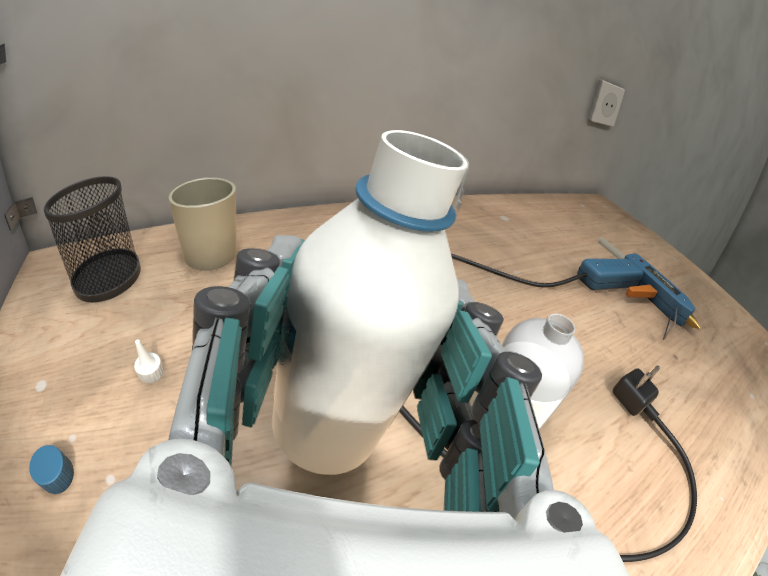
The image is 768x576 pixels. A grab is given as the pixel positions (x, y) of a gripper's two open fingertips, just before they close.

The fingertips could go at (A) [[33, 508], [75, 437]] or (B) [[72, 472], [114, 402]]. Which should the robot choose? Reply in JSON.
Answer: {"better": "A", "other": "finger_hits_object"}

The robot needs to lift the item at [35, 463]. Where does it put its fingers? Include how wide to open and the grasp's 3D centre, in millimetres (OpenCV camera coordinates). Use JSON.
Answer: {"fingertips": [[36, 500], [74, 445]], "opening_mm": 52, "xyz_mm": [-221, 124, 165]}

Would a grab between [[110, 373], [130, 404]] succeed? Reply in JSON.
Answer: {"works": false, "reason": "misses"}

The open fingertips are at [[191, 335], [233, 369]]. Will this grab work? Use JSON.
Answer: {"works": false, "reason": "misses"}

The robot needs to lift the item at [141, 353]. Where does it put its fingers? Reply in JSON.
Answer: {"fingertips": [[130, 356], [164, 379]]}

